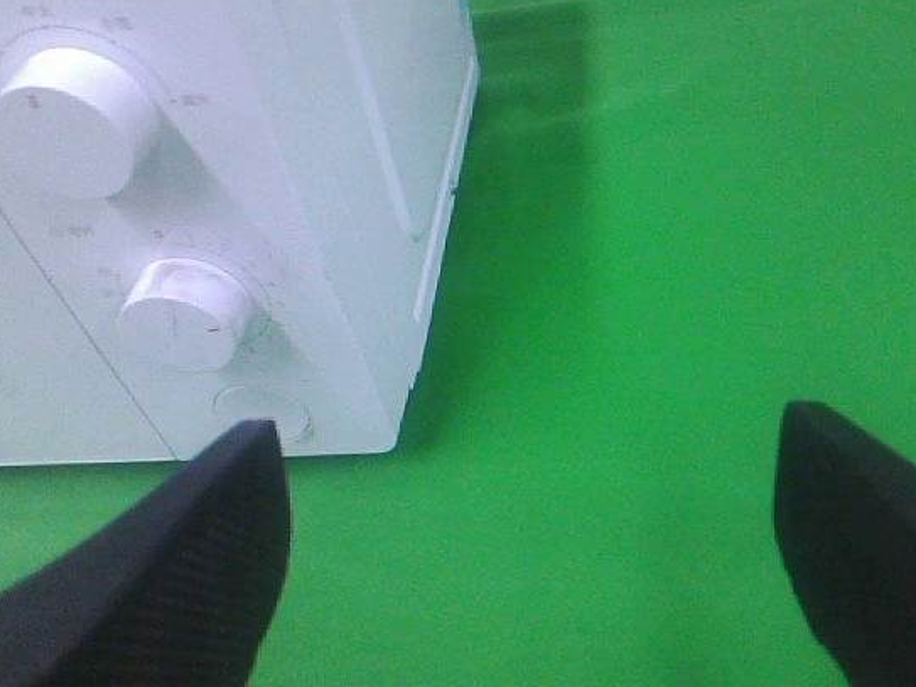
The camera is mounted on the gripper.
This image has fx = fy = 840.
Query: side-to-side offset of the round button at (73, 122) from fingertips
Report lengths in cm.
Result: Best guess: 11.1 cm to the left.
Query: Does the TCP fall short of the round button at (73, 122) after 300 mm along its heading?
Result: no
